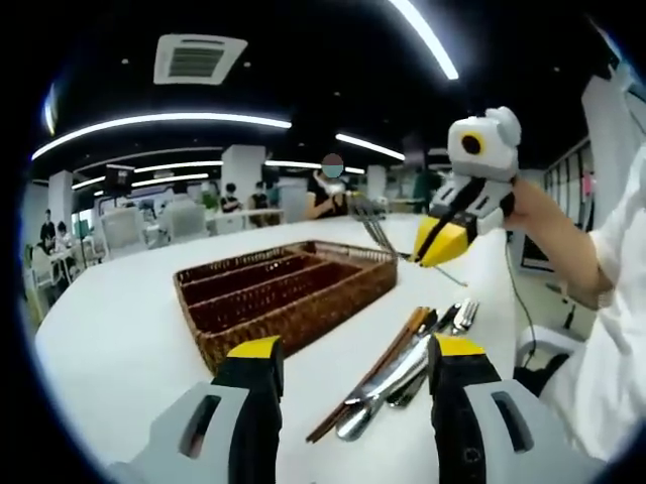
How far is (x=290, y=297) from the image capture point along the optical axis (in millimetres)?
303

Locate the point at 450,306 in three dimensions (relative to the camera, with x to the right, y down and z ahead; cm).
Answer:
(15.7, 8.6, 28.6)

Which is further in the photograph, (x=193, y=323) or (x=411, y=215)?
(x=411, y=215)

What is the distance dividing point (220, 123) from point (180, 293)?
13.051 feet

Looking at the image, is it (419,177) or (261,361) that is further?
(419,177)

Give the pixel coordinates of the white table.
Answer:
(121,343)

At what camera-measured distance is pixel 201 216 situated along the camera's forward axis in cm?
168.6

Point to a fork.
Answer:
(371, 220)

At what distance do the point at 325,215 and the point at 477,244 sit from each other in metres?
1.044

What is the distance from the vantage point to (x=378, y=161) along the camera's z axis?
14.021 ft

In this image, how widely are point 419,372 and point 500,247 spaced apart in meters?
0.668

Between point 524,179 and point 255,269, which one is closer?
point 524,179

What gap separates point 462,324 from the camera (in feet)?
0.769

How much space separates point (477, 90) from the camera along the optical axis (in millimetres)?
2006

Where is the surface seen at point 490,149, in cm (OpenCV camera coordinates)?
(14.4, -9.9, 16.1)

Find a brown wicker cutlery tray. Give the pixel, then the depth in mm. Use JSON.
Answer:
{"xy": [303, 321], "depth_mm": 219}

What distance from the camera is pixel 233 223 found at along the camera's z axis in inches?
94.91

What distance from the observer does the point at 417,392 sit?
145mm

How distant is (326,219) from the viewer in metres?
1.447

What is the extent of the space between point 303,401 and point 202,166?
4694mm
